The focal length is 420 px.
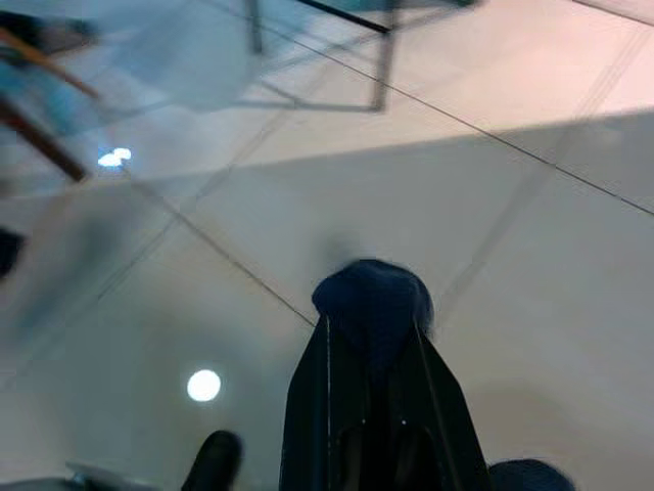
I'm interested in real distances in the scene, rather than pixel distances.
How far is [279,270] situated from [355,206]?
0.20 m

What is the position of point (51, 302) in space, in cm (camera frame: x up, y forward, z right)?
(-12.6, 86.5, -55.3)

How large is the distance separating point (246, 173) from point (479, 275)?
1.735 ft

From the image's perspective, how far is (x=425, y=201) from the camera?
0.83 metres

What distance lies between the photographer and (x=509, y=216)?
804 mm

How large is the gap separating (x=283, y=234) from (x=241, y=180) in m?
0.17

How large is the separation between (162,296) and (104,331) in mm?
132

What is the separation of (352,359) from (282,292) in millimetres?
728

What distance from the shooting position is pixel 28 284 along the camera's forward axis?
35.14 inches

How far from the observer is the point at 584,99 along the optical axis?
882mm

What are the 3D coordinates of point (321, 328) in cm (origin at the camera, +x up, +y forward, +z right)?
(-1.8, 8.4, 0.0)

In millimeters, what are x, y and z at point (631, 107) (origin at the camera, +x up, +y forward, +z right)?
(279, 862, 654)

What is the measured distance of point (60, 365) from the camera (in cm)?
81.8

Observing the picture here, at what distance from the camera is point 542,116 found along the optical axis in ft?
2.88

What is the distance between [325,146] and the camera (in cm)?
91.5

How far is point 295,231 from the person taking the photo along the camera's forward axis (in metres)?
0.85

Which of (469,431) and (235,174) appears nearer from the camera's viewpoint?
(469,431)

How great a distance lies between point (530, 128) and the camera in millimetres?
868

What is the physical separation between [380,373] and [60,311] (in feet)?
3.14

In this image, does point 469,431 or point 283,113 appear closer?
point 469,431
